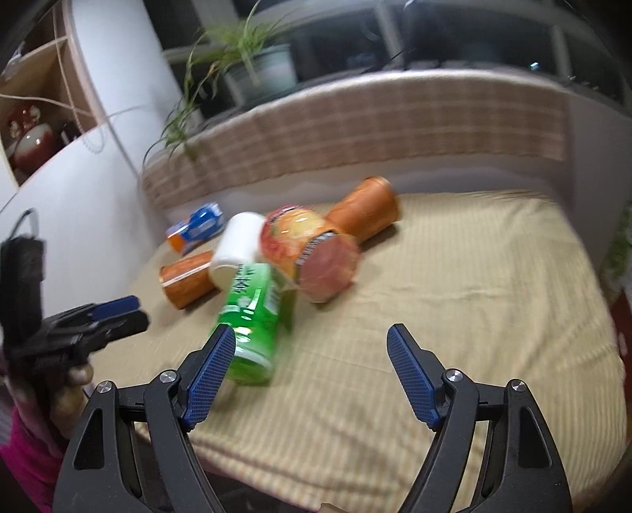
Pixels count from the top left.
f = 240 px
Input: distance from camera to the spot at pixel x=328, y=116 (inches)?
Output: That's 12.5 in.
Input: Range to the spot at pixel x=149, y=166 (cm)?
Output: It's 48.7 cm away.
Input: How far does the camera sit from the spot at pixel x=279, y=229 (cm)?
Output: Depth: 24.8 cm.
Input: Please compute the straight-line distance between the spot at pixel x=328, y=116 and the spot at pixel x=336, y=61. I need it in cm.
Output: About 83.8 cm.
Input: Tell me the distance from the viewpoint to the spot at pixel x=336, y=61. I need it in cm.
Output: Roughly 80.4 cm from the viewpoint.
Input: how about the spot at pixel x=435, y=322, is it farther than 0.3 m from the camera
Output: No
